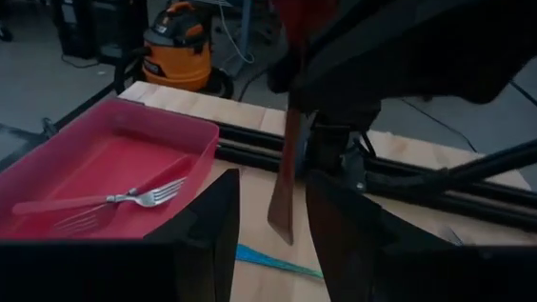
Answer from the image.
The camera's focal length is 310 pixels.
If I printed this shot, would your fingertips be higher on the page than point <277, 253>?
Yes.
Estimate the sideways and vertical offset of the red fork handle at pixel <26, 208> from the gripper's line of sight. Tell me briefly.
It needs 27 cm to the left and 15 cm down.
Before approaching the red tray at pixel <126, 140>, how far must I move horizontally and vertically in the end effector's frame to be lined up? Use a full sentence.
It's 21 cm to the left and 12 cm down in the gripper's frame.
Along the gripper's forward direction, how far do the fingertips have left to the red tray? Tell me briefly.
I'd say 36 cm.
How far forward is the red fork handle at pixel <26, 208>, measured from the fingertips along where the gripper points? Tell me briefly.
The red fork handle at pixel <26, 208>: 20 cm.
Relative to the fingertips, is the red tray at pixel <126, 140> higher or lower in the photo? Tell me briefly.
The red tray at pixel <126, 140> is higher in the photo.
